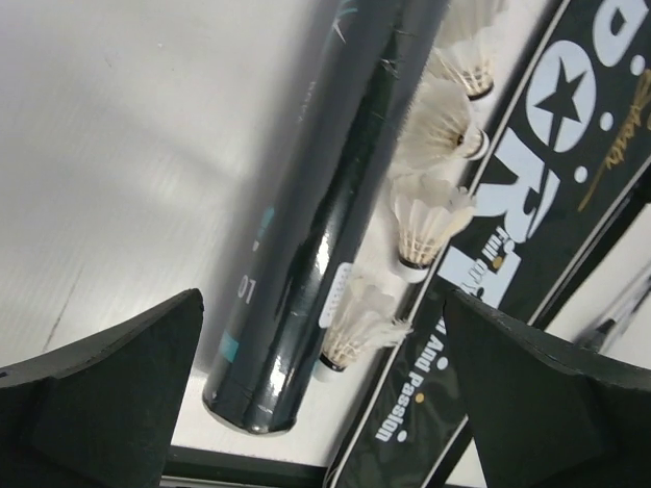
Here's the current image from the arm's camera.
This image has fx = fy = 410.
The tube at <315, 204> sits 239 mm from the camera.
From the surface at <335, 225> to the shuttlecocks at <428, 219> it is 87 mm.
The depth of the bag at <543, 204> is 402 mm.
